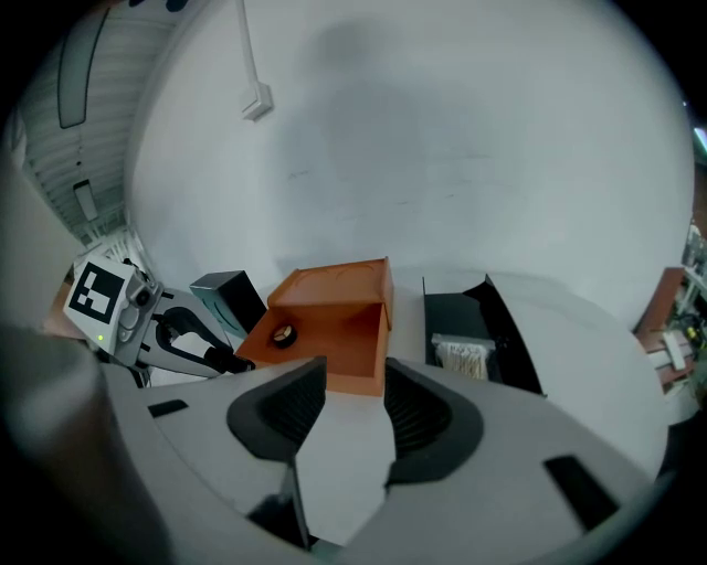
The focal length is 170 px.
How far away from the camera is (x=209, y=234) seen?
2.189ft

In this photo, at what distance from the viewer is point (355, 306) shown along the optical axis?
27.4 cm

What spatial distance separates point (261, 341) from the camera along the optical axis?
0.29 m

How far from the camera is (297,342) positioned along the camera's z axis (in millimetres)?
300

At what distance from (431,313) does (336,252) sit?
32.3cm

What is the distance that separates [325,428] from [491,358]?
23.0cm

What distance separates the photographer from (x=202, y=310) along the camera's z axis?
0.16 metres

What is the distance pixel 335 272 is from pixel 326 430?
0.972 feet

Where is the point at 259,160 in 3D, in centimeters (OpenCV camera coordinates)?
(-29.2, -36.9, 40.5)

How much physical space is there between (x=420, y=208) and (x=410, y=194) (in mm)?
39

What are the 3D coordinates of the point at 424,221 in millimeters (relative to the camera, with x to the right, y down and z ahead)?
(170, -144, 372)

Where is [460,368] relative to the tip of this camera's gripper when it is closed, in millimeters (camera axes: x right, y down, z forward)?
(128, 47, 53)

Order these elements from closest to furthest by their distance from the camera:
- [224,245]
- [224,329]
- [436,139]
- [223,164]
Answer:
1. [436,139]
2. [224,329]
3. [223,164]
4. [224,245]

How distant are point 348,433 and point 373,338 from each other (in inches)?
5.73

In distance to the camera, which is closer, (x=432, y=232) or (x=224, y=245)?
(x=432, y=232)

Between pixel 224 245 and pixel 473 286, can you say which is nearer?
pixel 473 286

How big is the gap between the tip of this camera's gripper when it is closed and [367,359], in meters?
0.15

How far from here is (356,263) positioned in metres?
0.38

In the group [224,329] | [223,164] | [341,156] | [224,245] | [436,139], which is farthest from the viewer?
[224,245]

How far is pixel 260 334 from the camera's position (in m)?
0.29

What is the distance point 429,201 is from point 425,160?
92 mm

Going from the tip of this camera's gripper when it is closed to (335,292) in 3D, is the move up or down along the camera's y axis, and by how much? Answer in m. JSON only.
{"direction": "up", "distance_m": 0.030}

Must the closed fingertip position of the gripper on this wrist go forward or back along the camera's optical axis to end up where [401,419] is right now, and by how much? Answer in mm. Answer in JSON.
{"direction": "back", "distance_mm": 25}

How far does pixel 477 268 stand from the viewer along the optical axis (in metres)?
0.38

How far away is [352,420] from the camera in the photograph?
0.17m

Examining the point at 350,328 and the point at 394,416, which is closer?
the point at 394,416

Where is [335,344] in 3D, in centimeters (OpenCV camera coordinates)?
(-3.3, 11.1, 27.7)
